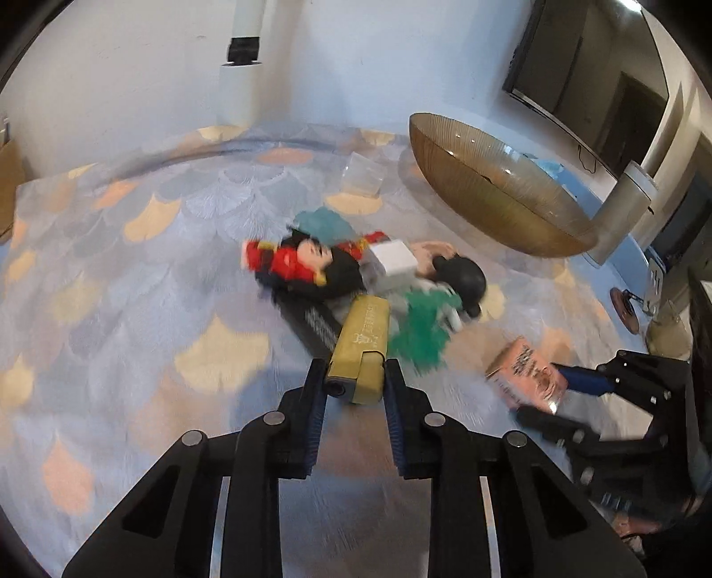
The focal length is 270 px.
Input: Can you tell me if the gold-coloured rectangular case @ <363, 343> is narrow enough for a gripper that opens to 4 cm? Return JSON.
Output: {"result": true}
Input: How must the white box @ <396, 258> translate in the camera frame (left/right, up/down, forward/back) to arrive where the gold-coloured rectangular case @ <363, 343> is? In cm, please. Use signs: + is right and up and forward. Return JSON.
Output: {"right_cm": -2.4, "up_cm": -4.6, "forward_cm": -5.3}
